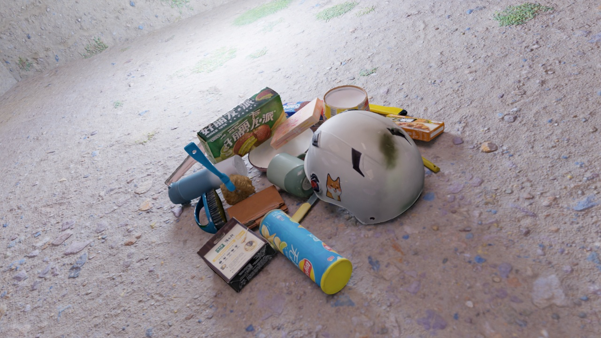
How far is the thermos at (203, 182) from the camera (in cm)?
112.0
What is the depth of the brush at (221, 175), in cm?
99.3
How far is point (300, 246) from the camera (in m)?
0.799
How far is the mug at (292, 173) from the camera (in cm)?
102.6
